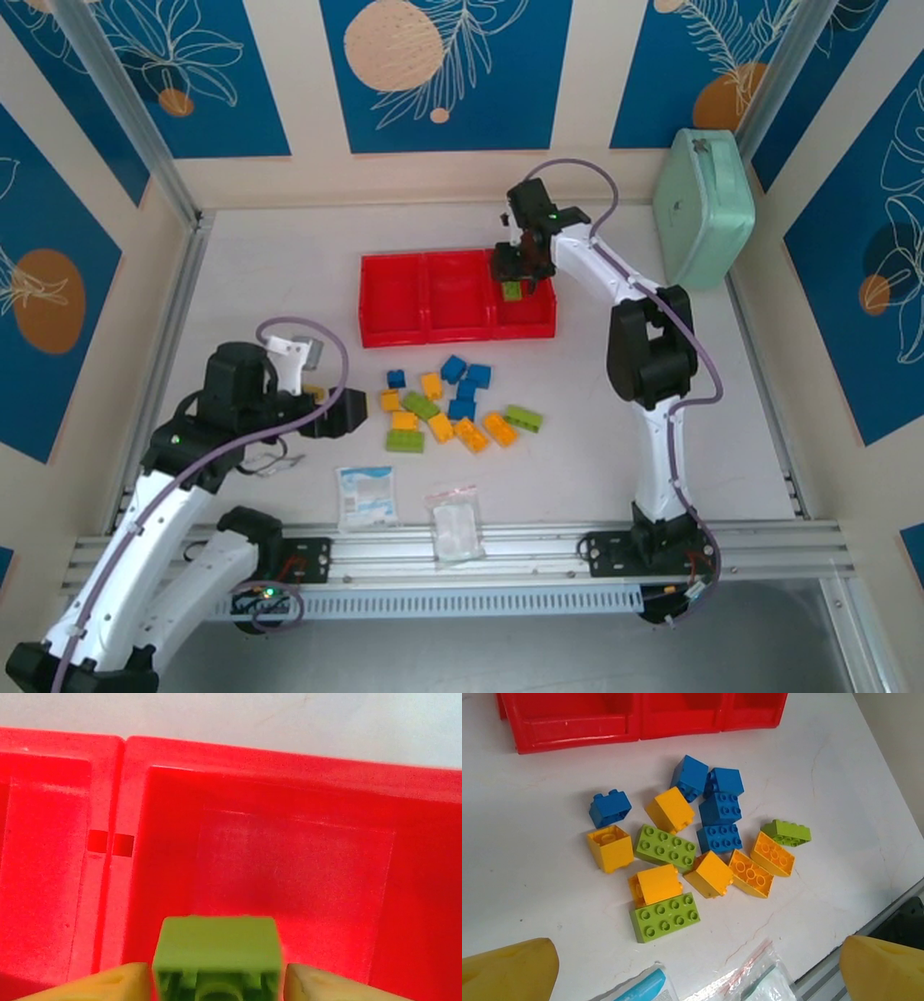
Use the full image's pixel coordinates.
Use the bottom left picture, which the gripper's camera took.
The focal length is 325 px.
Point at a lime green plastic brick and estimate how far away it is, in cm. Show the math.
Position in the image: (217, 954)
Edge pixels: (156, 988), (279, 988)
Span in pixels = 279 - 156 = 123 px
Real span ~ 3.1 cm
Distance = focal length * real span / span in pixels = 325 * 3.1 / 123 = 8.2 cm
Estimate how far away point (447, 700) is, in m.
0.157
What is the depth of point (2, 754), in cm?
11.2
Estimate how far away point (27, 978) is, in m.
0.196
